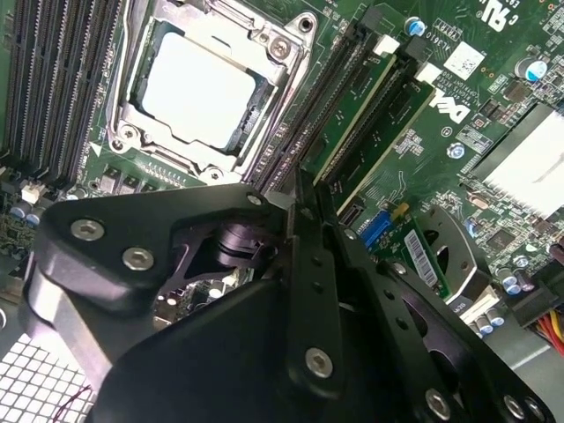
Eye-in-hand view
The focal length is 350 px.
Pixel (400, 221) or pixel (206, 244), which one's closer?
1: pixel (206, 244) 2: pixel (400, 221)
1

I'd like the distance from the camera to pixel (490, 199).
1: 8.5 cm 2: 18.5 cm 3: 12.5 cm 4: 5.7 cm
2

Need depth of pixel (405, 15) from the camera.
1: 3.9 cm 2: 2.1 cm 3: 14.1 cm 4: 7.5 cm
3

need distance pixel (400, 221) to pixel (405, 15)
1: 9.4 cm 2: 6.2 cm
1

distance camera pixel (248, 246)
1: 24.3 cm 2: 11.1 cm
2

